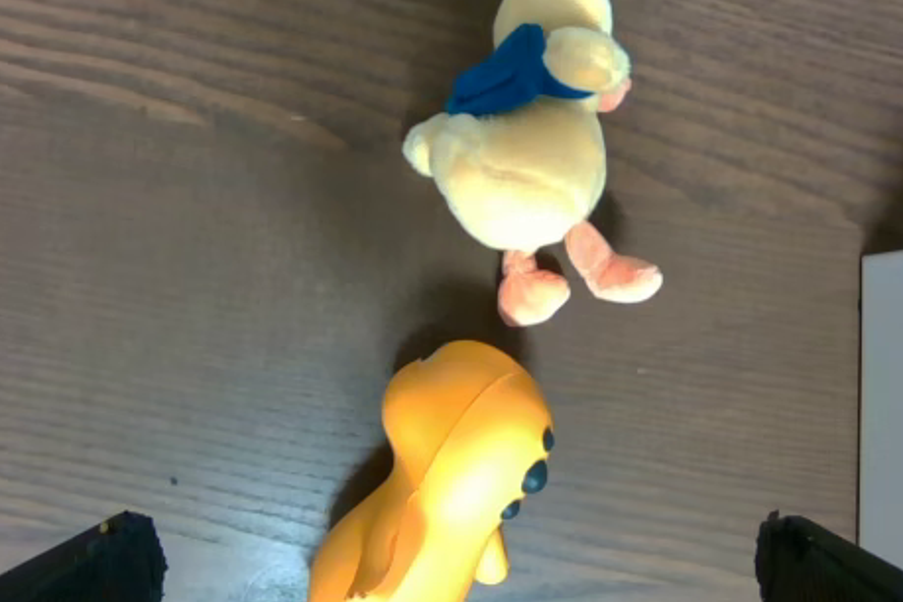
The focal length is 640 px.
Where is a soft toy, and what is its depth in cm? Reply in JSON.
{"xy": [512, 148], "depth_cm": 23.1}
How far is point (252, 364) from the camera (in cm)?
28.0
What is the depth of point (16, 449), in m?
0.268
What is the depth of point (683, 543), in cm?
30.2
